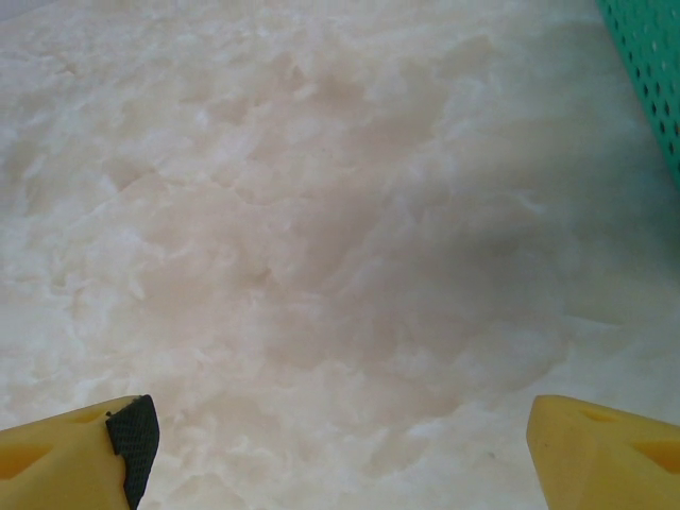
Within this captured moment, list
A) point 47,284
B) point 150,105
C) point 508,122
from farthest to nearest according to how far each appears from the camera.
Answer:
point 150,105, point 47,284, point 508,122

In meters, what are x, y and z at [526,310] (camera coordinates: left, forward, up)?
(-0.084, 0.187, -0.023)

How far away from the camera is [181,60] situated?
0.333 m

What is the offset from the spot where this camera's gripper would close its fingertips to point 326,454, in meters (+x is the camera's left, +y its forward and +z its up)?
(0.007, 0.097, -0.054)

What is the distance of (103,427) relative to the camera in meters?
0.076

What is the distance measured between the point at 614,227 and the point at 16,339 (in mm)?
358

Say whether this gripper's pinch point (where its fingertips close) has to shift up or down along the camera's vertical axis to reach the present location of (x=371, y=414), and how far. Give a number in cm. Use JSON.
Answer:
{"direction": "down", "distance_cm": 3.6}

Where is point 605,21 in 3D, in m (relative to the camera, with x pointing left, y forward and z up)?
(-0.146, 0.228, 0.131)

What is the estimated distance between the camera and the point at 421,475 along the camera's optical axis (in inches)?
6.92

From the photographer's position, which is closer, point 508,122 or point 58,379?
point 508,122

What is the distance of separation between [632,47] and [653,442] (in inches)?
7.86

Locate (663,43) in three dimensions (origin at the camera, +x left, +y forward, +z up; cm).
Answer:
(-12.7, 16.2, 8.5)

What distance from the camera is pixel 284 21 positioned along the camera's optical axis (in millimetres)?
312

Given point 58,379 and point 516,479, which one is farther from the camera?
point 58,379

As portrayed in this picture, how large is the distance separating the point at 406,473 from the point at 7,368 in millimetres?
261

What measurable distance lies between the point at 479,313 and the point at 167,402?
169 millimetres

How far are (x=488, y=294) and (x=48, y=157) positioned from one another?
354mm

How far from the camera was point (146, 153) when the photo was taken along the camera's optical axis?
0.304 m

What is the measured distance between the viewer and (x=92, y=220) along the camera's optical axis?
0.970ft

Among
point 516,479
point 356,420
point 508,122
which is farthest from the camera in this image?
point 508,122

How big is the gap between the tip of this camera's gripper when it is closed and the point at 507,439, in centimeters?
11.1

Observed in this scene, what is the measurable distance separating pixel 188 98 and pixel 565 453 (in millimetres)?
323

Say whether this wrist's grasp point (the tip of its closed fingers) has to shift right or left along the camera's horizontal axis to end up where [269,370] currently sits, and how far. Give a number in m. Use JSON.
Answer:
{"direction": "left", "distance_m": 0.037}

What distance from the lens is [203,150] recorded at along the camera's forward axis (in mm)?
287

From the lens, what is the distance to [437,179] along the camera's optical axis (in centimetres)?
22.5

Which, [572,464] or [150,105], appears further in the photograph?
[150,105]

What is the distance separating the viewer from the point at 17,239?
12.30 inches
